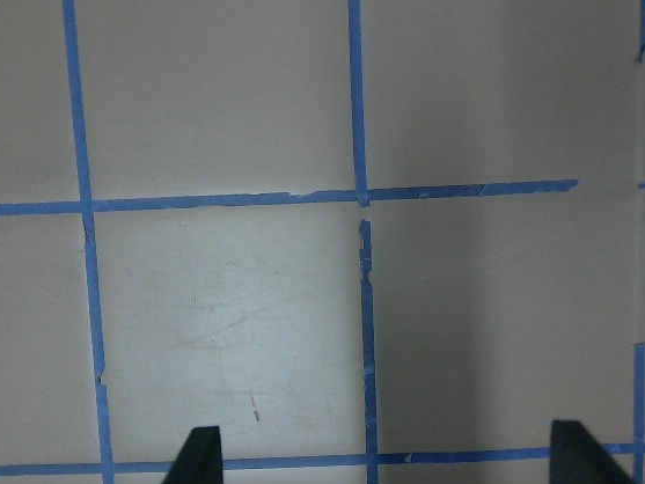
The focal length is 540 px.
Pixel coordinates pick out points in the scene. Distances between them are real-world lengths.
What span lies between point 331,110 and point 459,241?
0.157m

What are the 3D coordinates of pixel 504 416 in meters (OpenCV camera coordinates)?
(0.163, 0.156, 0.477)

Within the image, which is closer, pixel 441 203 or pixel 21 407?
pixel 441 203

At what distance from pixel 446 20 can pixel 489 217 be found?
0.557ft

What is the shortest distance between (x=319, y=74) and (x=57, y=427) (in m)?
0.392

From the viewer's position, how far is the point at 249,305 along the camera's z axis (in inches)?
18.74

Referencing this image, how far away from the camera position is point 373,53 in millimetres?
451

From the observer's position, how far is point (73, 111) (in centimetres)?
46.6

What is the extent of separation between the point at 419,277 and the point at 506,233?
3.31 inches

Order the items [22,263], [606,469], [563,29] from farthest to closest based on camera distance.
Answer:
[22,263] → [563,29] → [606,469]

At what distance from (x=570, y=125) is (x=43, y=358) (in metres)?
0.504

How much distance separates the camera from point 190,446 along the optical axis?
13.3cm

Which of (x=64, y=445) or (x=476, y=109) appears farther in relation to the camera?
(x=64, y=445)

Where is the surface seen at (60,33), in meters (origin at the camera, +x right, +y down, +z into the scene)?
(-0.221, -0.177, 0.460)

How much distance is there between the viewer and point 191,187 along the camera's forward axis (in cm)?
46.8

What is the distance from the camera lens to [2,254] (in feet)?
1.575

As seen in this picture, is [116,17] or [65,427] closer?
[116,17]

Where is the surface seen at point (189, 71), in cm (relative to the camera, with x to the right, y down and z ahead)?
(-11.3, -14.5, 45.9)

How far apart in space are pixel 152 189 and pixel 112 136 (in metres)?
0.056

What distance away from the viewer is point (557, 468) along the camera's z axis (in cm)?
13.9

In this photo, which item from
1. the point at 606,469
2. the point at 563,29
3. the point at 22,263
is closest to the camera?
the point at 606,469

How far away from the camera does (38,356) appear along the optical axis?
1.600 feet

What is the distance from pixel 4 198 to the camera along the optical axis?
47.5cm
